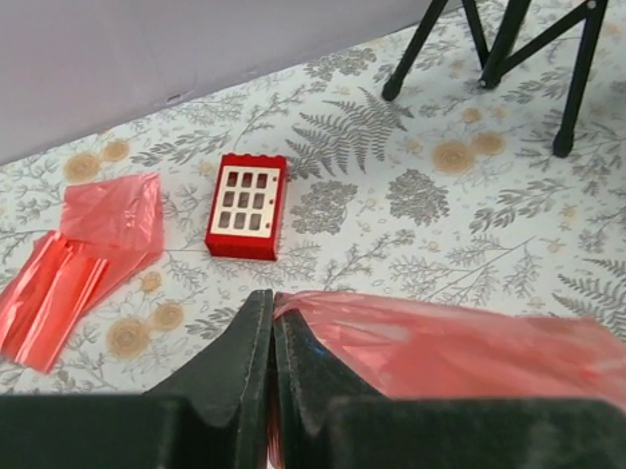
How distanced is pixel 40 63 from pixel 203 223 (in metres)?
0.22

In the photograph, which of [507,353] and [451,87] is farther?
[451,87]

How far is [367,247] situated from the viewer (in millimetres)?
497

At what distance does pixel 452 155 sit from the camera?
0.54 metres

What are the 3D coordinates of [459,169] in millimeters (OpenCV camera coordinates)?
(145, -65, 531)

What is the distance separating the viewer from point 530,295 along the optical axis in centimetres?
47.1

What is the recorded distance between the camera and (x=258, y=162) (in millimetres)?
505

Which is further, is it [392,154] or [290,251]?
[392,154]

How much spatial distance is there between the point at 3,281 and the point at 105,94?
0.22 meters

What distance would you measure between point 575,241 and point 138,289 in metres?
0.41

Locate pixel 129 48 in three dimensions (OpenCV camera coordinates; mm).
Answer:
(-183, -185, 511)

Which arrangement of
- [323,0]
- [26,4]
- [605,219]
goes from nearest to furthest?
[26,4]
[605,219]
[323,0]

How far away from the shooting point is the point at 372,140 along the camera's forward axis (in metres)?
0.55

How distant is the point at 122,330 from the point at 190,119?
242mm

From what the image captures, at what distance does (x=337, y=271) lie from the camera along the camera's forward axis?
1.599 ft

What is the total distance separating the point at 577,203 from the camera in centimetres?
50.9

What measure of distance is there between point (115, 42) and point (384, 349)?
38.4 centimetres

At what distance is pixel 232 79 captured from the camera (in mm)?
591

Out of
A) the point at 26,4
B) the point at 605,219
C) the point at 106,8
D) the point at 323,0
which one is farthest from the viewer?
the point at 323,0

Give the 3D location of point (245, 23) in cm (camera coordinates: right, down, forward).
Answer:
(-7.1, -22.0, 54.5)

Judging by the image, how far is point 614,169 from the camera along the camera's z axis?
0.53 meters

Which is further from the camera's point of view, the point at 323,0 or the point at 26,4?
the point at 323,0

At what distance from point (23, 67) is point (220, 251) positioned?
257mm
